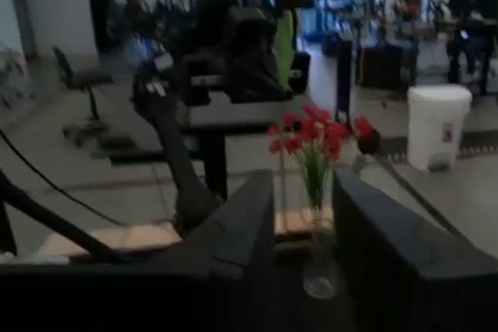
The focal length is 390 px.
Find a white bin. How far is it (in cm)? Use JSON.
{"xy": [438, 103], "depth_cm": 287.1}
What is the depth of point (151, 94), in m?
0.79
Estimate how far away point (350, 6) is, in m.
5.78
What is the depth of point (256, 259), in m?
0.07
